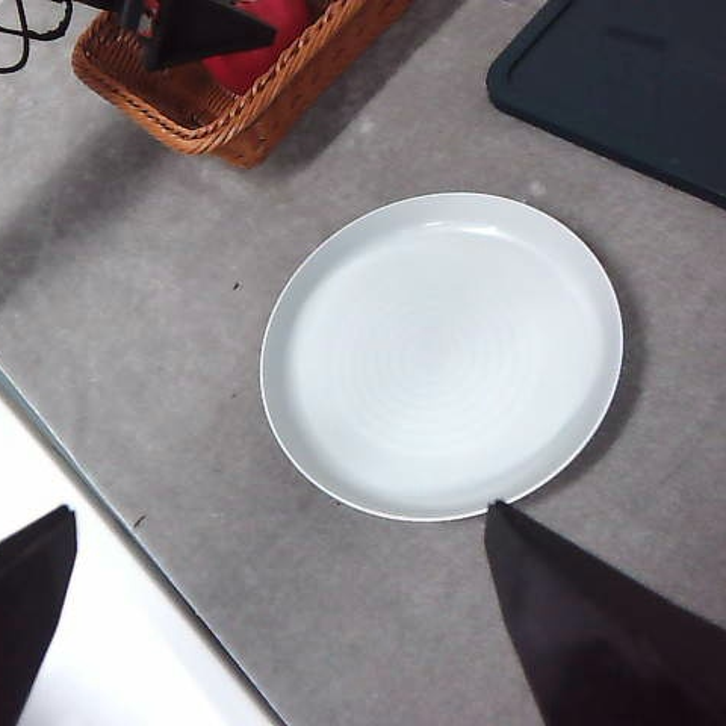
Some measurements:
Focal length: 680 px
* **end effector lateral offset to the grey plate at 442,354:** 8.6cm to the right
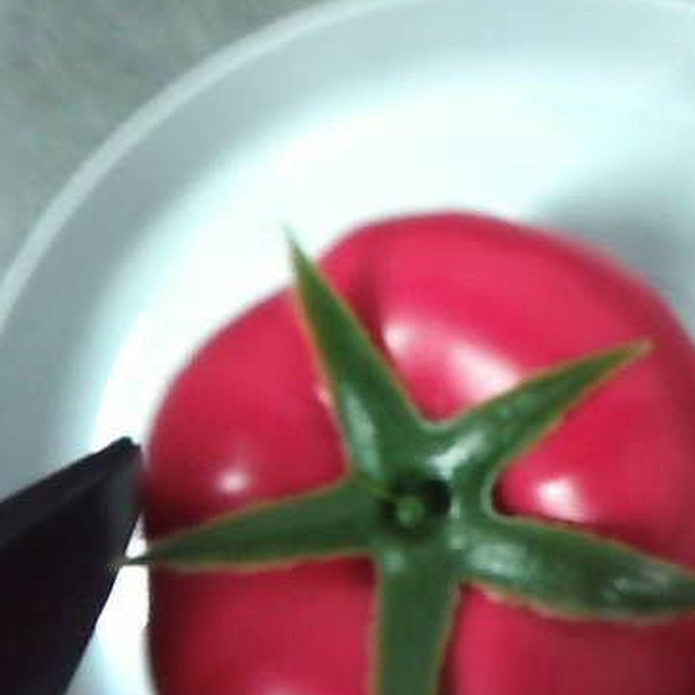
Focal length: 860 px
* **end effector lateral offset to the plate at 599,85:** 2.3cm to the right
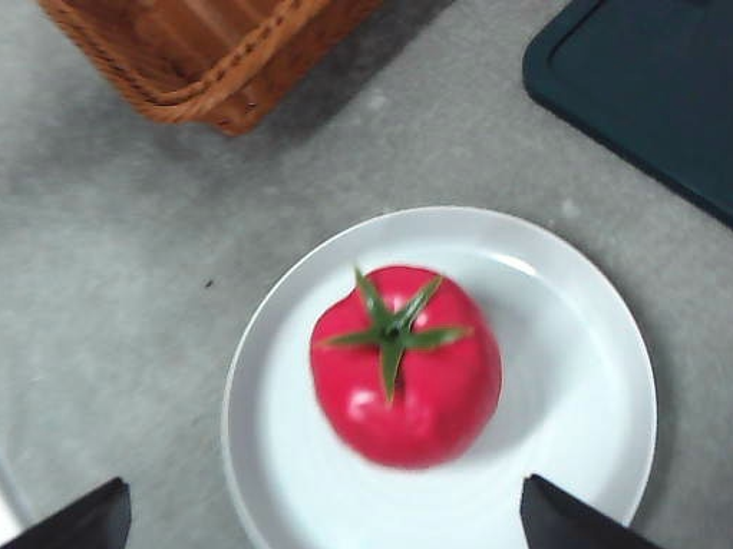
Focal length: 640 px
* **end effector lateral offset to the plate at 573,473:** 10.1cm to the right
